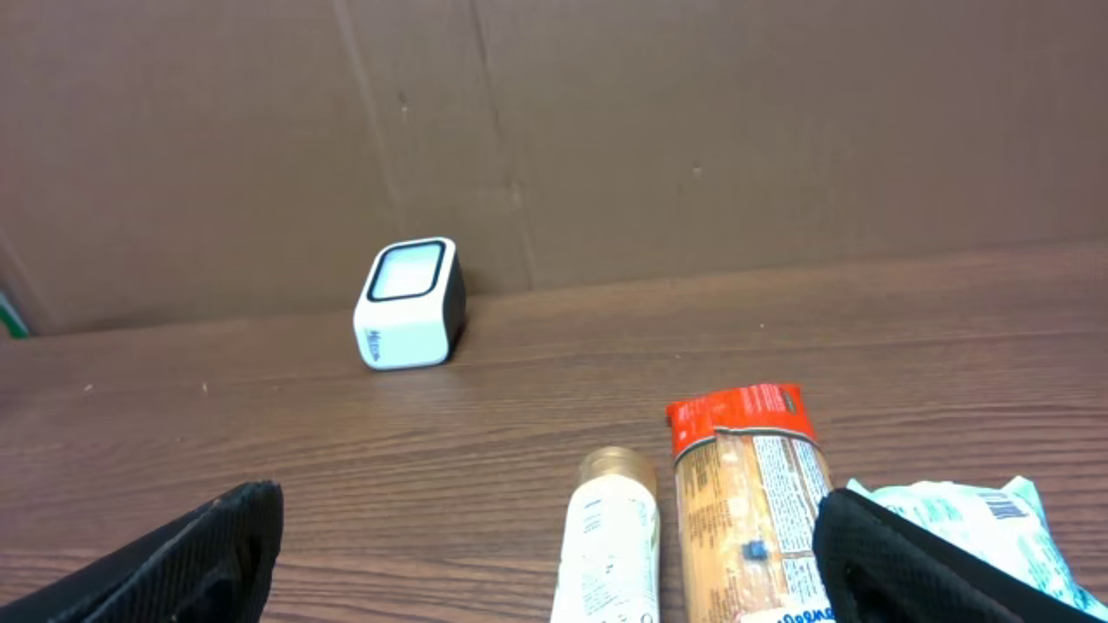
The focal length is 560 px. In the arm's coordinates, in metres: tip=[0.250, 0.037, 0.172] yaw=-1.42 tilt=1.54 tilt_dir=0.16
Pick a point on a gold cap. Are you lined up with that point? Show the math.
Gold cap: at (613, 459)
Where the gripper would land if it went straight down: below the picture
Error right in the picture ≈ 0.009 m
Error up in the picture ≈ 0.168 m
Picture right, in the arm's axes = (cos(yaw), sin(yaw)) = (cos(-1.42), sin(-1.42)) = (0.150, -0.989)
Picture up, in the arm's axes = (-sin(yaw), cos(yaw)) = (0.989, 0.150)
Move = error right × picture right + error up × picture up = 0.009 × (0.150, -0.989) + 0.168 × (0.989, 0.150) = (0.168, 0.016) m
Target = tip + move = (0.250, 0.037) + (0.168, 0.016) = (0.418, 0.053) m
Length of the move = √(0.168² + 0.016²) = 0.169 m
Lined up (within 0.02 m)? 0.169 ≥ 0.02, so no
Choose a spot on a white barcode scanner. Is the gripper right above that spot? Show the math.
White barcode scanner: at (409, 312)
Where the gripper would land if it went straight down: below the picture
Error right in the picture ≈ -0.159 m
Error up in the picture ≈ 0.397 m
Picture right, in the arm's axes = (cos(yaw), sin(yaw)) = (cos(-1.42), sin(-1.42)) = (0.150, -0.989)
Picture up, in the arm's axes = (-sin(yaw), cos(yaw)) = (0.989, 0.150)
Move = error right × picture right + error up × picture up = -0.159 × (0.150, -0.989) + 0.397 × (0.989, 0.150) = (0.369, 0.217) m
Target = tip + move = (0.250, 0.037) + (0.369, 0.217) = (0.619, 0.254) m
Length of the move = √(0.369² + 0.217²) = 0.428 m
Lined up (within 0.02 m)? 0.428 ≥ 0.02, so no
